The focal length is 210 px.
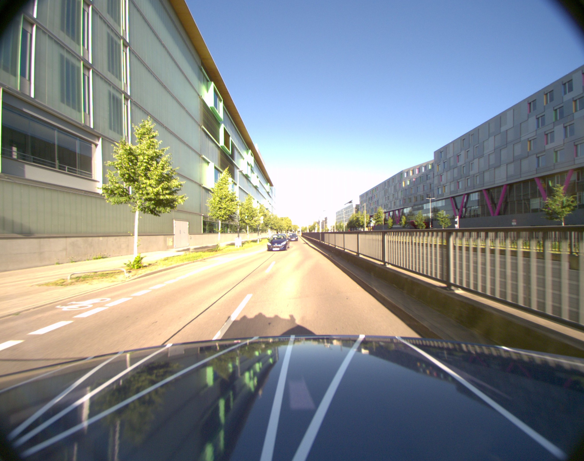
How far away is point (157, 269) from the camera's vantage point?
9.97m

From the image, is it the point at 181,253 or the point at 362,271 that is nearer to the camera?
the point at 362,271

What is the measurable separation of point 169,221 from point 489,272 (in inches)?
914

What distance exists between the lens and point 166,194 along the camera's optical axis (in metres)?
9.08

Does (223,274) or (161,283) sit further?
(223,274)

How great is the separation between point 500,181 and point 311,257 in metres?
56.9

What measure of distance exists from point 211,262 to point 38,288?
23.0ft

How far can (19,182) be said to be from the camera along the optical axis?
8.50m

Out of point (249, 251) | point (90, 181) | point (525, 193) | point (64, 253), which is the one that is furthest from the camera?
point (525, 193)

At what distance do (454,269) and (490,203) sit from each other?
175 feet

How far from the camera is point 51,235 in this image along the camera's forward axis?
9.65m

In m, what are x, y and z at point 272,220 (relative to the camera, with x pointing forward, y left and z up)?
(47.51, 4.70, 2.72)

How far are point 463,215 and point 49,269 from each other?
76.8 metres

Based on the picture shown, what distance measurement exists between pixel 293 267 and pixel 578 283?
10.6 meters

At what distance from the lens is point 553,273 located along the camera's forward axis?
8.15 meters

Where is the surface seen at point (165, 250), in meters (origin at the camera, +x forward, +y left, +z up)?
(17.86, 11.14, -1.55)

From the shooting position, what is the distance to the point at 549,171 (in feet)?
122

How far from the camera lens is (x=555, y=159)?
36.5 meters

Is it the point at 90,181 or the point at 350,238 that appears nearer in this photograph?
the point at 350,238

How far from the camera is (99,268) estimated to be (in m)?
9.92

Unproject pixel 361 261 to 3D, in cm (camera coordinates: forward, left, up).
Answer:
(794, -264, -110)

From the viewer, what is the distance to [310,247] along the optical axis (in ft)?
72.0

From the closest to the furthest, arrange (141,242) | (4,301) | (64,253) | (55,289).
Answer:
1. (4,301)
2. (55,289)
3. (64,253)
4. (141,242)
